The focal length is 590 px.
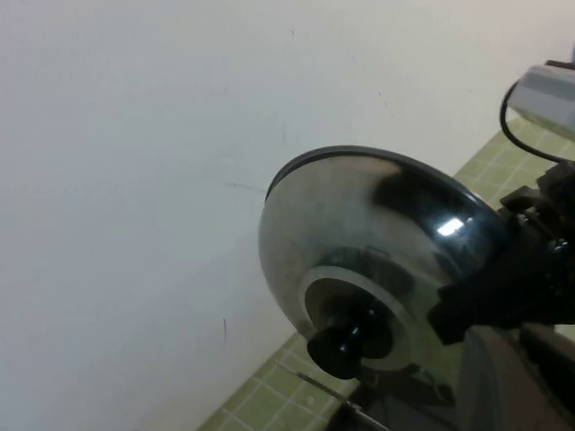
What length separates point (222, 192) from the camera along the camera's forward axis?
556 mm

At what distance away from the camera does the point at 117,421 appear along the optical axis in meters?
0.569

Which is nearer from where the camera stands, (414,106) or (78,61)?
(78,61)

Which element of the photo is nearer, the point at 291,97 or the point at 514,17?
the point at 291,97

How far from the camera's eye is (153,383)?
584mm

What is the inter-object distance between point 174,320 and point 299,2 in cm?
32.3

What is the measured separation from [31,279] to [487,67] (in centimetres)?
65.9

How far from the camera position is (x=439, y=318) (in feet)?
1.138

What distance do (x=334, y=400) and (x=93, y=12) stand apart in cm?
45.3

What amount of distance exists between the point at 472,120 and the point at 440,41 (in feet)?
0.561

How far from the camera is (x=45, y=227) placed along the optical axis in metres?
0.444

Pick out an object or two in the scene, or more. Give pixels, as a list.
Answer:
- lid (368, 252)

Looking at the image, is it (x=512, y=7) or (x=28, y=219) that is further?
(x=512, y=7)

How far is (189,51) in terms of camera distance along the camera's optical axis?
1.572 feet

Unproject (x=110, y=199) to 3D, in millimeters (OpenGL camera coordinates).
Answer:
(-143, 13, -476)

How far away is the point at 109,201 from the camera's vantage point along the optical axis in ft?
1.562

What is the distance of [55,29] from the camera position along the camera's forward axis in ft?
1.315

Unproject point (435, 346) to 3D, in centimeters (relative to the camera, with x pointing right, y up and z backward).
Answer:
(9.5, -8.5, -38.3)
